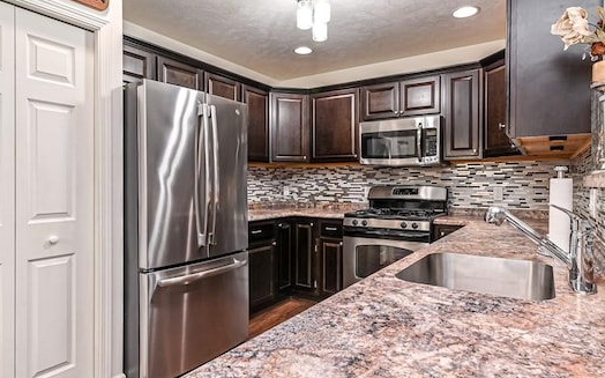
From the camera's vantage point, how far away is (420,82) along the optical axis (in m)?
3.53

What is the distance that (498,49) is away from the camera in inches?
136

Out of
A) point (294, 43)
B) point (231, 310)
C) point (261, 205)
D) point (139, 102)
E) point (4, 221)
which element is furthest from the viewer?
point (261, 205)

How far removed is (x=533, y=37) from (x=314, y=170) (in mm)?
3244

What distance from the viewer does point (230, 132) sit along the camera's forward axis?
8.49 ft

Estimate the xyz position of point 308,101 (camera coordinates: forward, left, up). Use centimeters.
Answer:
(408, -7, 91)

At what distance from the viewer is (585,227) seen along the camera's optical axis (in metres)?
1.05

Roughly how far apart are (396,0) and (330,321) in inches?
96.8

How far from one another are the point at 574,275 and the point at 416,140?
8.11 feet

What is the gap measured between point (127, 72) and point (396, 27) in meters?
2.03

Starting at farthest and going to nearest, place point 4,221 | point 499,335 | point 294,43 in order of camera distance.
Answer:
point 294,43 → point 4,221 → point 499,335

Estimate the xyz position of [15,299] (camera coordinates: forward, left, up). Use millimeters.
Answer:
(1798, 1343, -520)

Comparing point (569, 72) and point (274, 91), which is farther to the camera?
point (274, 91)

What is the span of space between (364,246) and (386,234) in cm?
23

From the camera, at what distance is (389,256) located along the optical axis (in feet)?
10.8

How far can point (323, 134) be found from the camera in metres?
4.01

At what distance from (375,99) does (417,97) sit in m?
0.39

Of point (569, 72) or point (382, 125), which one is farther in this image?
point (382, 125)

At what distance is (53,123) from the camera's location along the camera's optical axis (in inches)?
76.5

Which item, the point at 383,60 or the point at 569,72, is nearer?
the point at 569,72

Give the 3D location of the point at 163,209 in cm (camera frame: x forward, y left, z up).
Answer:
(215, 77, -12)

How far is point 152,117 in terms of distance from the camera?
6.99 ft

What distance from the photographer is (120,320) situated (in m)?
2.13
